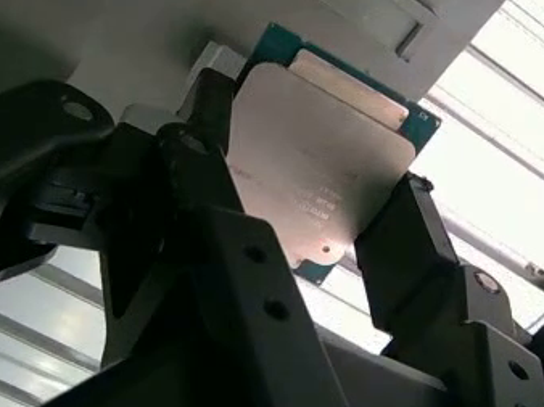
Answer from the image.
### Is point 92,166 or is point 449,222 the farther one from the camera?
point 449,222

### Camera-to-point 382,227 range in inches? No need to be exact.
about 6 inches

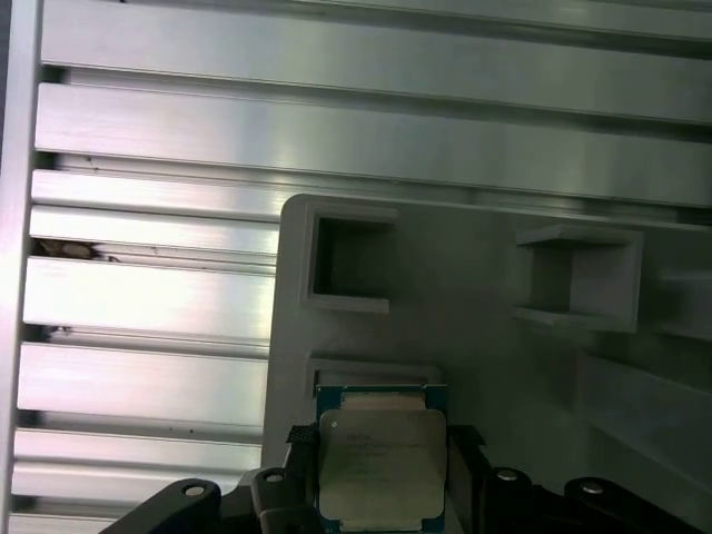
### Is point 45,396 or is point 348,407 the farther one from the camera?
point 45,396

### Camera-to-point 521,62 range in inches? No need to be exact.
about 8 inches

